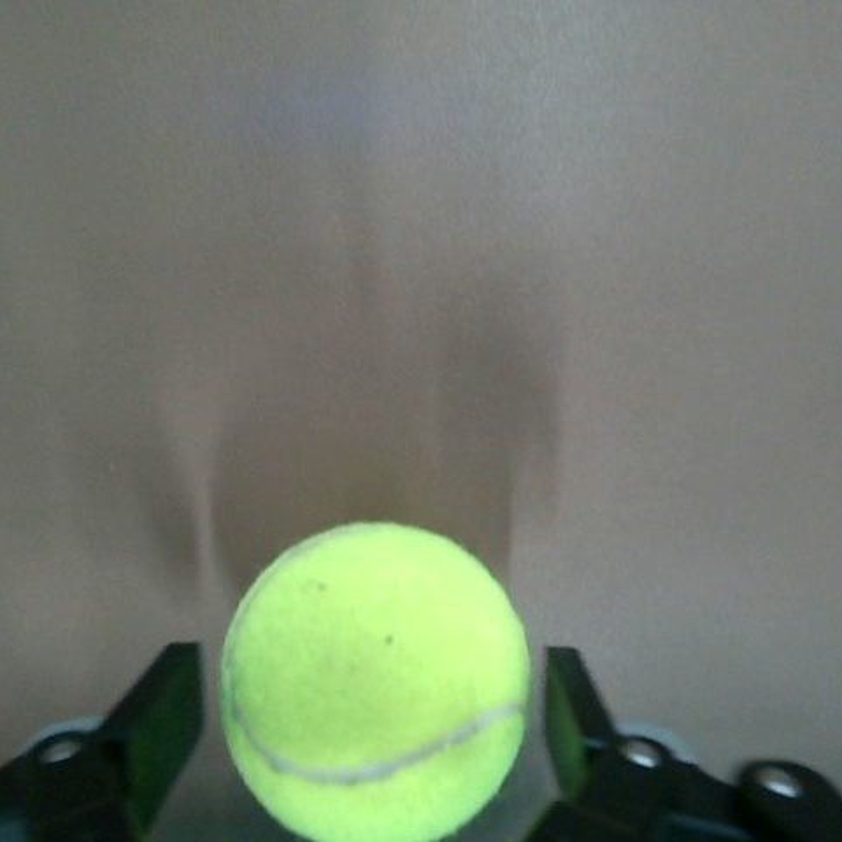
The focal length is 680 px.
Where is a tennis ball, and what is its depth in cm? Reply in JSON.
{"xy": [378, 674], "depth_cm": 12.5}
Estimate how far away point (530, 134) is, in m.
0.16
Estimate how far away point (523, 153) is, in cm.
15.9
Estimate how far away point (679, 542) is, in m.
0.18
